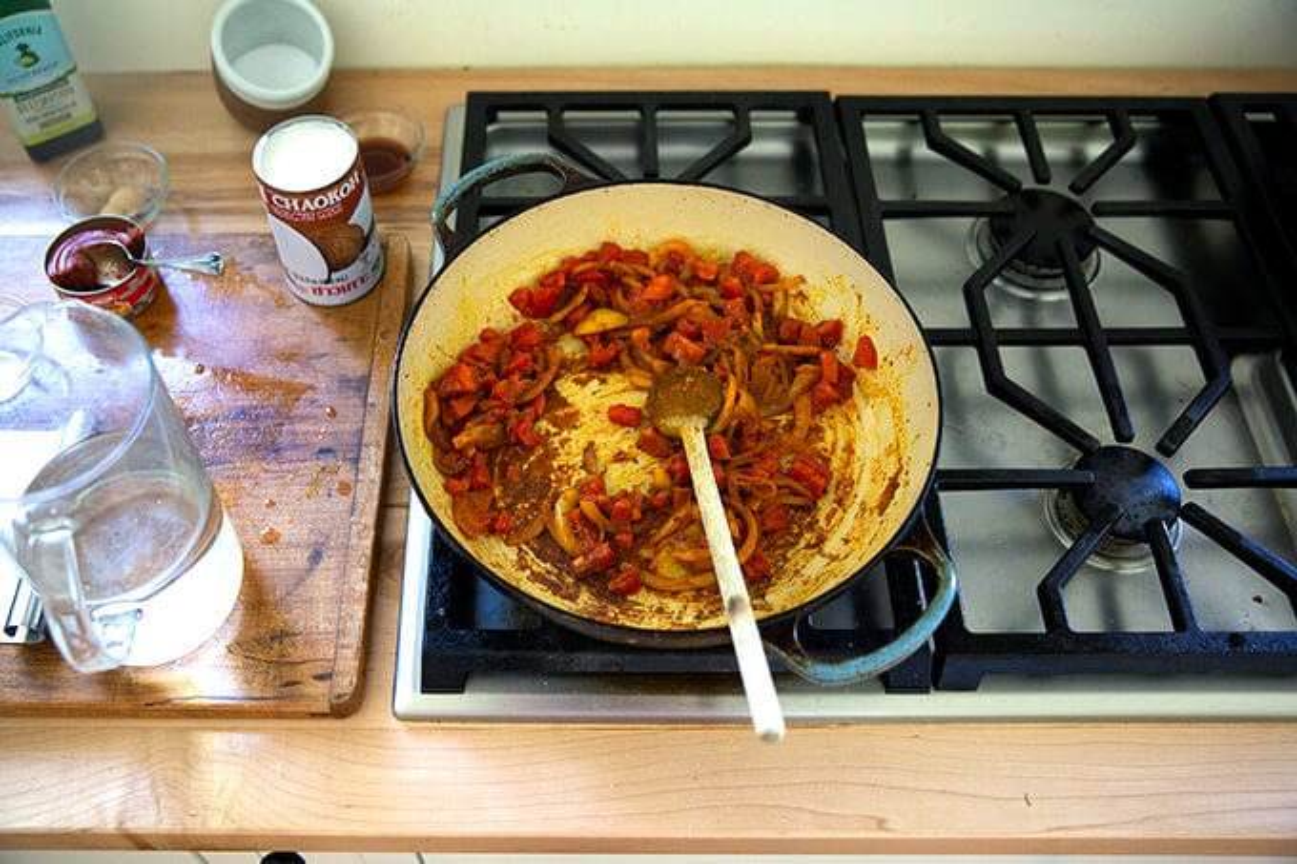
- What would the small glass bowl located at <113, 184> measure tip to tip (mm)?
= 75
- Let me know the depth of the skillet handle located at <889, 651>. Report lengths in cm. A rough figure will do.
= 84
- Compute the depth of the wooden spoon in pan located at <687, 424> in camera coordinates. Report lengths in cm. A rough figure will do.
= 97
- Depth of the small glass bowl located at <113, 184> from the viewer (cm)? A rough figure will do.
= 109
